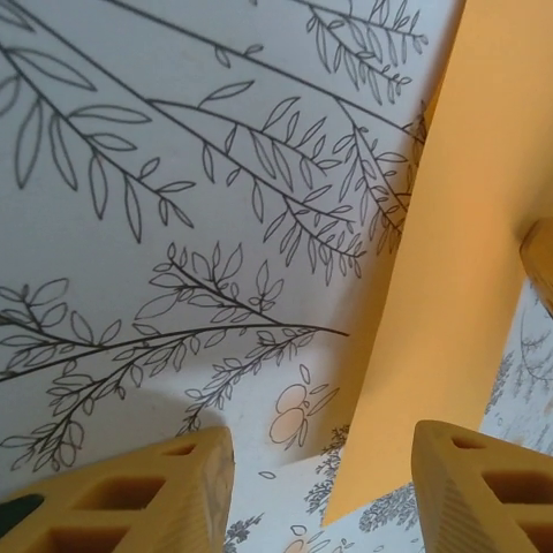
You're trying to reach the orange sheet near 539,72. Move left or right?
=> right
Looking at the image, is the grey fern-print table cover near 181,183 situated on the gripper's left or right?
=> left
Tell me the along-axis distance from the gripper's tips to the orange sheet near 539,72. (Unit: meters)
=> approximately 0.062 m
